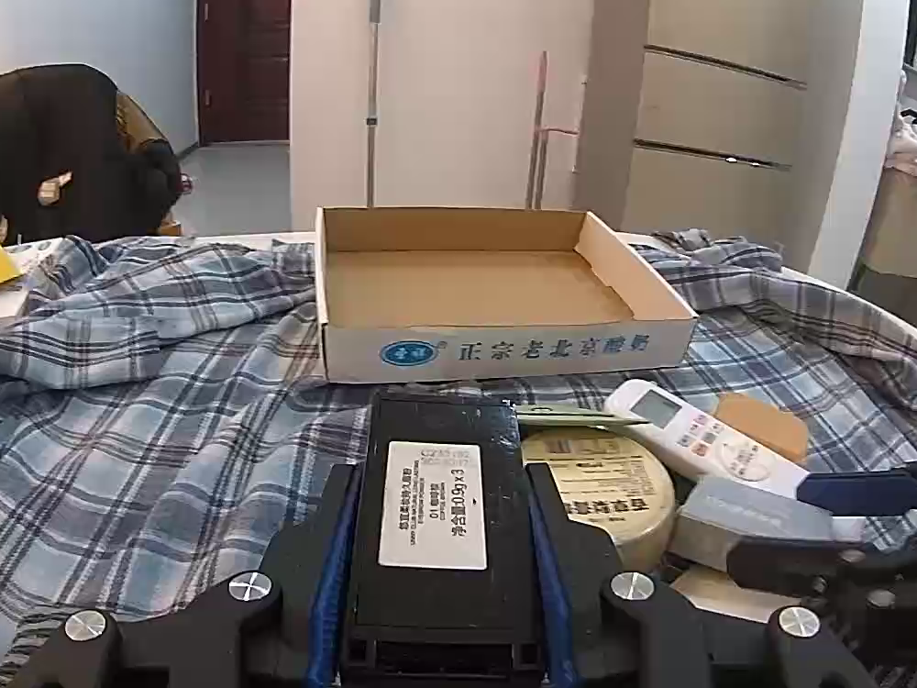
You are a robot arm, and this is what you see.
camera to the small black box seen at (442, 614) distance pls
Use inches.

Its depth is about 3.3in.

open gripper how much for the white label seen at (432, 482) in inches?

Just about 0.7in.

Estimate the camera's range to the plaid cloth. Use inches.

About 9.9in from the camera.

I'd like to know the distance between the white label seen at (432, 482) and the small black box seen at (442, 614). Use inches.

Roughly 1.1in in a straight line.

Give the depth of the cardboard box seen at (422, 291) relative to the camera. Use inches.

16.3in.

